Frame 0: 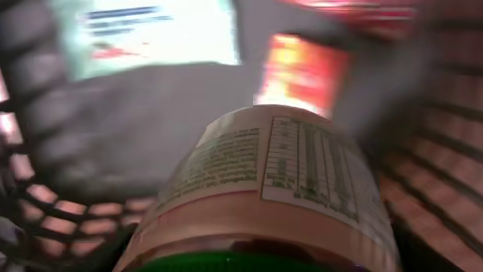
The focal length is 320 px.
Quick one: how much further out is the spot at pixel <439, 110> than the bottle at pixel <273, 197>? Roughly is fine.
224mm
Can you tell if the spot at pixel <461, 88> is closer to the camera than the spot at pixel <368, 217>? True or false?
false
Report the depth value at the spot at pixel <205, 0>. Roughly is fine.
250mm
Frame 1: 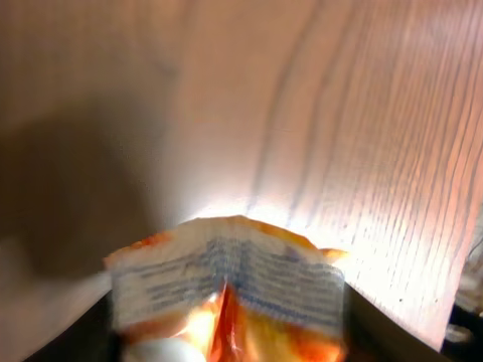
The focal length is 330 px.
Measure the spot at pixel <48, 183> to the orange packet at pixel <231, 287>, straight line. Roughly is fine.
85mm
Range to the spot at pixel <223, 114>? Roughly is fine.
148mm
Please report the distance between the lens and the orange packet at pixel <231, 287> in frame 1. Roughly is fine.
71mm
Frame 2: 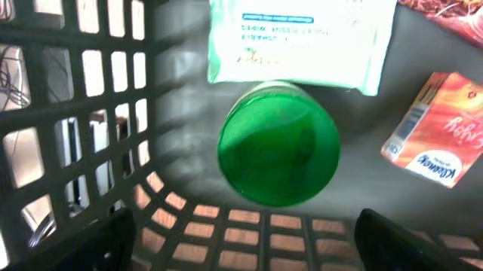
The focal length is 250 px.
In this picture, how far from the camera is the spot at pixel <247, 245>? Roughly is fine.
186mm
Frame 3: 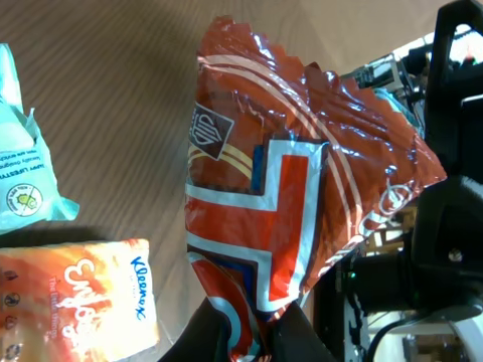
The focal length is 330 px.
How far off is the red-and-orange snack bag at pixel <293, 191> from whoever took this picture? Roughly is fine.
67mm
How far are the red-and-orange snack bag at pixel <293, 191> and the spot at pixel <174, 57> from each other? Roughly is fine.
257mm
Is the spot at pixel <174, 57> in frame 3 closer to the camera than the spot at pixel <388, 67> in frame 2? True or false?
false
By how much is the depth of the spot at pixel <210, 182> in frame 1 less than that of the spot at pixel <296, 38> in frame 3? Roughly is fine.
455mm
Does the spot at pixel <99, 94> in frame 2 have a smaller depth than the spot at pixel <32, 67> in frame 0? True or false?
true
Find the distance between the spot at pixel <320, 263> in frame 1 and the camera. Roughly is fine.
75mm
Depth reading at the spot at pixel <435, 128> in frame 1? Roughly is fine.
227mm
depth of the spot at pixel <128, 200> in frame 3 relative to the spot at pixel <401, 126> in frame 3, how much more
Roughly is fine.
130mm
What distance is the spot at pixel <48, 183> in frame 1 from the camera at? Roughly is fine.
116mm
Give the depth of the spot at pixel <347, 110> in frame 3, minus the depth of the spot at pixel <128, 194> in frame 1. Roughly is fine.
-56mm
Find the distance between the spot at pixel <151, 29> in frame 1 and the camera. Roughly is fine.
127mm
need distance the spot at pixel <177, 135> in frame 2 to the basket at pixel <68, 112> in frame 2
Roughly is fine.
100mm
